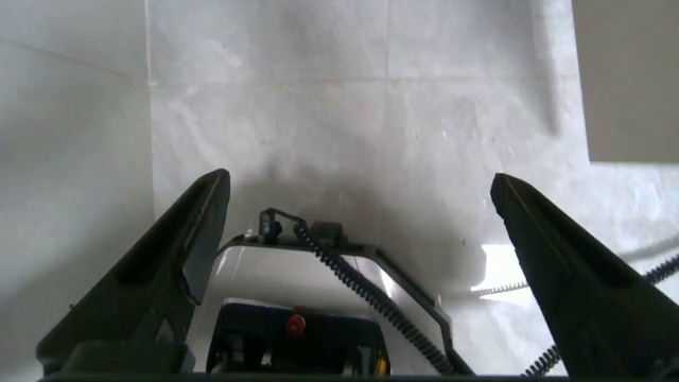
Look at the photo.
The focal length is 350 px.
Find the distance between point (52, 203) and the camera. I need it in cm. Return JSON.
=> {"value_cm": 67.9}
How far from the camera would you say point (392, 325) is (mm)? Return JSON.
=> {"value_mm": 478}
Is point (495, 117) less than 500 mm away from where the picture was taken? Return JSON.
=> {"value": false}
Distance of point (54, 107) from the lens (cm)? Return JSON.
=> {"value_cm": 66.1}
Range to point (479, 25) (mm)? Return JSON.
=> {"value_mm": 632}
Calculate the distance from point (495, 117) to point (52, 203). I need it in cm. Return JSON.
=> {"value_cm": 88.0}
